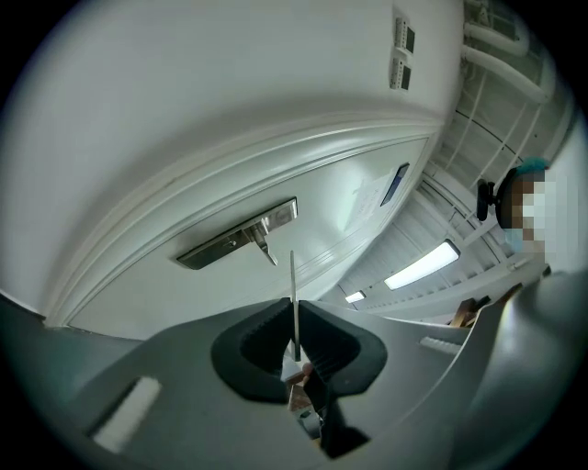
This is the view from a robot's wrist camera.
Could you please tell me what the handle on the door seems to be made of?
It seems to be made of shiny metal.

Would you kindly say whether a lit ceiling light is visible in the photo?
Yes, a lit ceiling light is visible.

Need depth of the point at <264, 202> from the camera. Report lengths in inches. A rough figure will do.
12 inches

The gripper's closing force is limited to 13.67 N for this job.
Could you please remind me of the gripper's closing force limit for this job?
13.67 N

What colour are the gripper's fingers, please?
Black

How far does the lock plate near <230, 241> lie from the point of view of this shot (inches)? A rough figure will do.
13 inches

